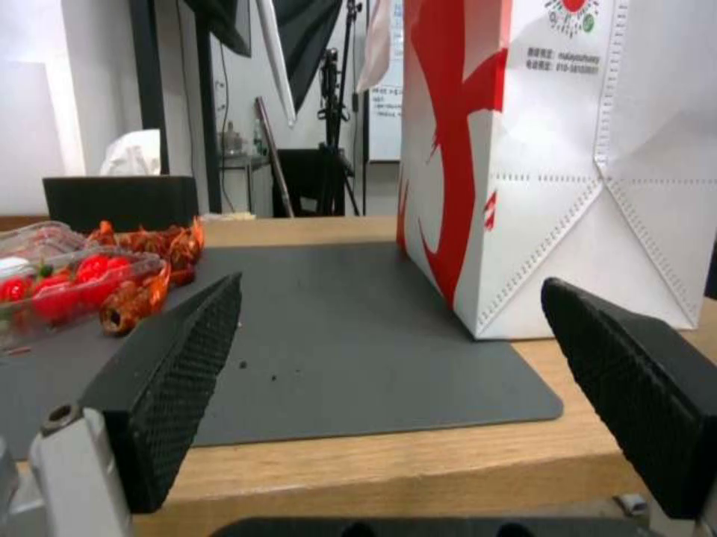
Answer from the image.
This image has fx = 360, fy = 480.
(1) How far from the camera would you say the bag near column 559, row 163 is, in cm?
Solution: 27 cm.
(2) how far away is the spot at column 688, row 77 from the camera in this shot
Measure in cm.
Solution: 26 cm.
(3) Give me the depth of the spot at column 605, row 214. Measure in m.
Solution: 0.28 m.
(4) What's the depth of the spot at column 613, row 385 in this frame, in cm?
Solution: 9 cm.
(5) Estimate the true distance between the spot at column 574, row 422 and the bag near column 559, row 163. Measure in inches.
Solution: 6 in.
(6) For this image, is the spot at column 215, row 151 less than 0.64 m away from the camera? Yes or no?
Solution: No.
